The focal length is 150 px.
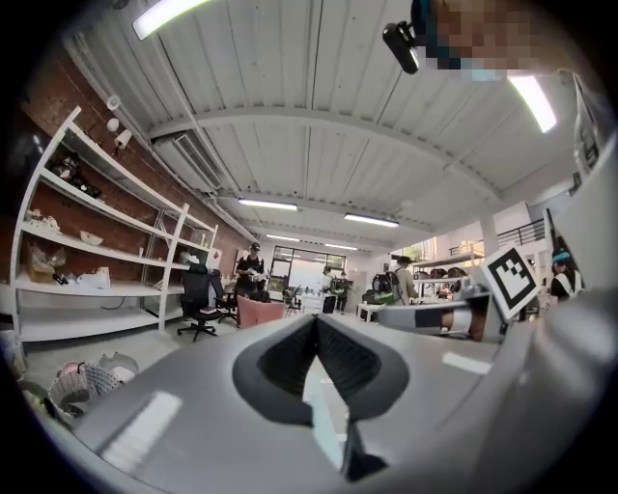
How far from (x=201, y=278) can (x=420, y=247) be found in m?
9.595

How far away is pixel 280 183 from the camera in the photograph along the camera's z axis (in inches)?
105.16

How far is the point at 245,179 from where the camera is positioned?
8.641 feet

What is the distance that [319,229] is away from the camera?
481.4 cm

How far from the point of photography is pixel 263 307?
1.665 meters

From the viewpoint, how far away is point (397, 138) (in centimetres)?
120.7

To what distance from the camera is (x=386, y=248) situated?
4.735 meters

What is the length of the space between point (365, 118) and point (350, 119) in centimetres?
18.8

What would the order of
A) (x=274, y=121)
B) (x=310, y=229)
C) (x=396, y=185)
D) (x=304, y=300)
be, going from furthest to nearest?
(x=310, y=229)
(x=304, y=300)
(x=396, y=185)
(x=274, y=121)

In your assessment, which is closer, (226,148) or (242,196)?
(226,148)

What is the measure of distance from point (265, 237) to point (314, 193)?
3.220 m

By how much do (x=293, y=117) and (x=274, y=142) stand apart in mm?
658

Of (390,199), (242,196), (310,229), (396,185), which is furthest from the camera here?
(310,229)

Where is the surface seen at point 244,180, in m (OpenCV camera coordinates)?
(-1.334, -1.334, 2.672)

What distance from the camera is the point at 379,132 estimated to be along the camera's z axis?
119.9 centimetres

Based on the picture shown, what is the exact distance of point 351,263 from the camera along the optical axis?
5.119m

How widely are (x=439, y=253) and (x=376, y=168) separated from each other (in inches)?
318.82

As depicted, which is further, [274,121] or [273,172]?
[273,172]

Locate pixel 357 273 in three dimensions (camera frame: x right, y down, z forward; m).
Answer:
(1.741, 1.006, 5.152)

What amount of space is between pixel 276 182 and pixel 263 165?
0.489 metres

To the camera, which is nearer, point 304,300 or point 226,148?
point 226,148

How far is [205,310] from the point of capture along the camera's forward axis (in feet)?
5.937

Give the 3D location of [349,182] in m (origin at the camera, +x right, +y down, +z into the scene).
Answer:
(0.675, -1.110, 2.378)
